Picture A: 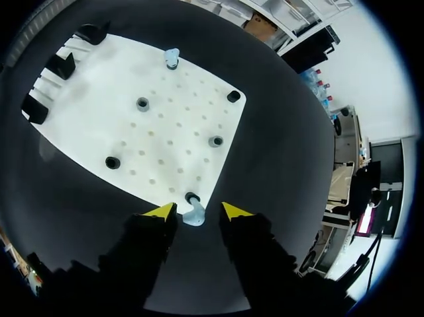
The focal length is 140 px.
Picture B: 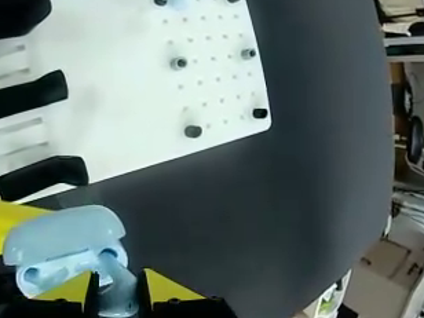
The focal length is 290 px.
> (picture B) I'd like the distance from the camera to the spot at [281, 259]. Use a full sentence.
The spot at [281, 259] is at a depth of 37.1 cm.
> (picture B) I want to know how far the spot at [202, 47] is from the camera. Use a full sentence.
Along the camera's viewing axis, the spot at [202, 47] is 25.3 cm out.
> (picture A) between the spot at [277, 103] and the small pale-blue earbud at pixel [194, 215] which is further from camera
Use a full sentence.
Depth comparison of the spot at [277, 103] and the small pale-blue earbud at pixel [194, 215]: the farther is the spot at [277, 103].
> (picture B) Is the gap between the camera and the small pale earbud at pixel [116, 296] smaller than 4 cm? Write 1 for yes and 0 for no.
0
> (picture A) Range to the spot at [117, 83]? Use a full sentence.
The camera sees the spot at [117, 83] at a depth of 11.3 cm.
